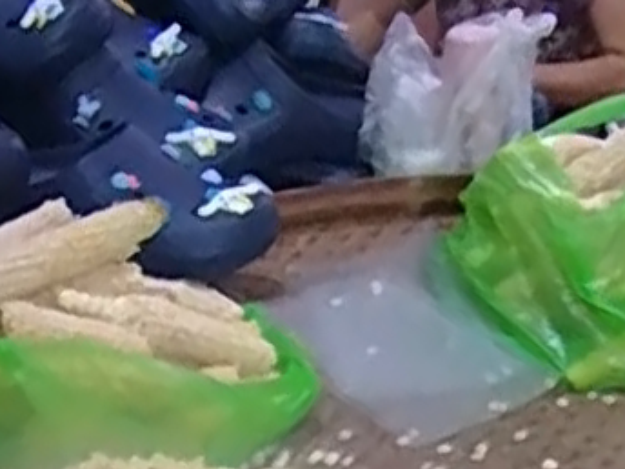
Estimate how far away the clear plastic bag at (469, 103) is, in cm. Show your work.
Edges: (365, 93), (533, 93)
Physical span: about 18.5 cm
Apparent span = 533 - 365 = 168 px
Focal length: about 1160 px
Distance = focal length * physical span / apparent span = 1160 * 18.5 / 168 = 127.7 cm
